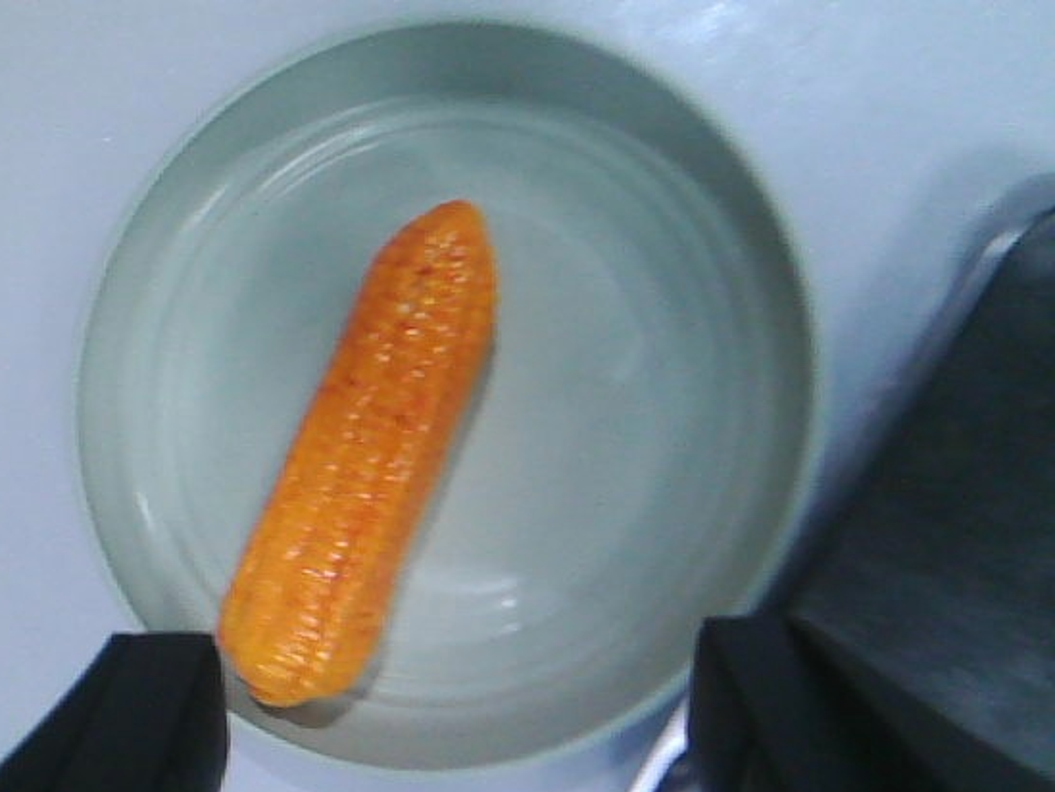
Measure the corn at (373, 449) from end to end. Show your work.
True span ≈ 13.3 cm
Endpoints: (266, 704), (475, 208)
Span in pixels = √((475 - 266)² + (704 - 208)²) = 538 px
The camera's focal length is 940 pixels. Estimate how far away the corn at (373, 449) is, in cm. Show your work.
Depth = focal length × true span / span in pixels = 940 × 13.3 / 538 = 23.2 cm
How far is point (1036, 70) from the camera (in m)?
0.242
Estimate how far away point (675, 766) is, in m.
0.235
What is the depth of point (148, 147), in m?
0.282
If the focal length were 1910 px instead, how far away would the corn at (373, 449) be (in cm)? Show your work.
Depth = focal length × true span / span in pixels = 1910 × 13.3 / 538 = 47.2 cm
